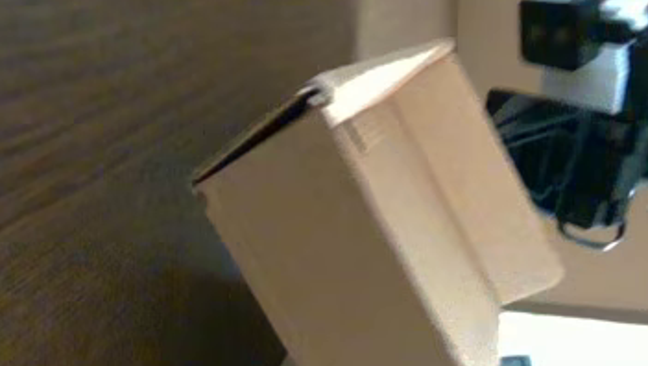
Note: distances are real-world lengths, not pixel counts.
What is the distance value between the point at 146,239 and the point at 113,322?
26mm

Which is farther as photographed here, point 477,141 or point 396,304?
point 477,141

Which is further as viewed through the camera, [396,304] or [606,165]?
[606,165]

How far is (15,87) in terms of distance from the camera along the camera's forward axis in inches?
5.03

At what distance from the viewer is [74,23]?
0.474 feet

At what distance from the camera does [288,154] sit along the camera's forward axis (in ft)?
0.40

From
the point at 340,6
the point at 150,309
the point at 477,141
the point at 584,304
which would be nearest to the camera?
the point at 150,309

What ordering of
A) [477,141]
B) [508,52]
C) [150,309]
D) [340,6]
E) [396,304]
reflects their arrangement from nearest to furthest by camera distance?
1. [396,304]
2. [150,309]
3. [477,141]
4. [340,6]
5. [508,52]

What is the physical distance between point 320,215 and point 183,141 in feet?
0.28

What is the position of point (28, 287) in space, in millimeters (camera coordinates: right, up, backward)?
(-66, -23, -132)

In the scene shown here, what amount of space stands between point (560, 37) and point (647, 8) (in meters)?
0.06

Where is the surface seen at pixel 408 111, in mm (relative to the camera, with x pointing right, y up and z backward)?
(42, 35, -302)

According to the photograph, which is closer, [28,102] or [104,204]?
[28,102]

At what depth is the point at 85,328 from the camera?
0.494 ft

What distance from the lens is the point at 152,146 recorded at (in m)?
0.18

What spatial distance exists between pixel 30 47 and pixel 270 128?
57 mm

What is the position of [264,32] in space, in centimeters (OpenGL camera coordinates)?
(-2.4, 6.1, -24.8)

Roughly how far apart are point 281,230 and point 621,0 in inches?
11.97

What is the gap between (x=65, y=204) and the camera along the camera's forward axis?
0.14 metres

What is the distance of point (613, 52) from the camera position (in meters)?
0.35

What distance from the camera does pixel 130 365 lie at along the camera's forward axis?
168mm

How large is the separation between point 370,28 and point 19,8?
305 millimetres

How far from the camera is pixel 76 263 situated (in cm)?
14.6
